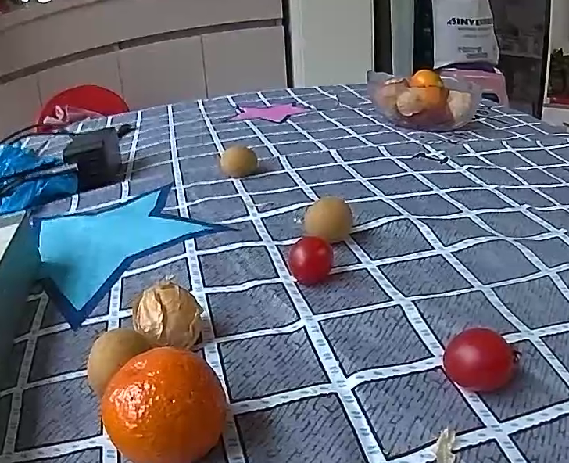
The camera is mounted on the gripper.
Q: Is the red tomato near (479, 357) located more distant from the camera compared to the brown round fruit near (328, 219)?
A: no
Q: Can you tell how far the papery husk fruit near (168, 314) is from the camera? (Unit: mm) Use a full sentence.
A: The z-distance from the camera to the papery husk fruit near (168, 314) is 179 millimetres.
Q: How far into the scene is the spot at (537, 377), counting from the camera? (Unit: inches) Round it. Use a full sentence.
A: The spot at (537, 377) lies at roughly 6 inches from the camera.
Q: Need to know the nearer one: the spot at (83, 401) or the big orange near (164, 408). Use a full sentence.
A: Of the spot at (83, 401) and the big orange near (164, 408), nearest the camera position is the big orange near (164, 408).
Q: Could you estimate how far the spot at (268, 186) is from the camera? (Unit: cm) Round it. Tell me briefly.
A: The spot at (268, 186) is at a depth of 35 centimetres.
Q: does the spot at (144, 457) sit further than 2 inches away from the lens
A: yes
